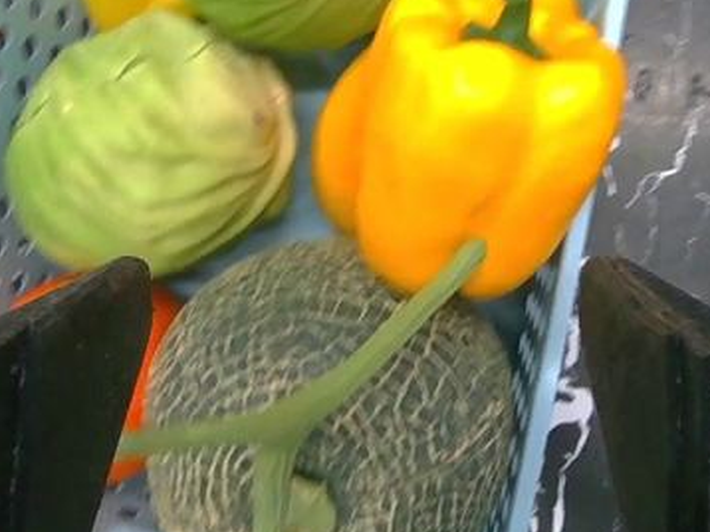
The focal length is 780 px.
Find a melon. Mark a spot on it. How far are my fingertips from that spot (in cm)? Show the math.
Where the fingertips would meet: at (365, 272), depth ≈ 14.9 cm
Melon: at (342, 473), depth ≈ 20.5 cm
Forward = object depth - fingertip depth = 20.5 - 14.9 = 5.6 cm
Right of the fingertips ≈ -0.9 cm
Down from the fingertips ≈ 5.9 cm
Total distance = √(forward² + right² + down²) = √(5.6² + (-0.9)² + 5.9²) = 8.2 cm
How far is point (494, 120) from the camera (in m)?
0.185
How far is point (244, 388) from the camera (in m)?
0.210
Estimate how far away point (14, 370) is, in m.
0.094
